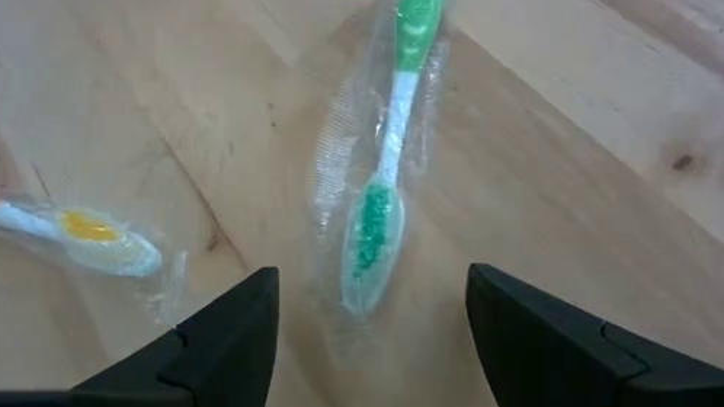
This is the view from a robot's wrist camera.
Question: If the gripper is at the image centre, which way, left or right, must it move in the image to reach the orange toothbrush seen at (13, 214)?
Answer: left

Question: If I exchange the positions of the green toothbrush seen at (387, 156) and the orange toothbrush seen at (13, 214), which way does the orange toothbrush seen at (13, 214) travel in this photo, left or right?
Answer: right

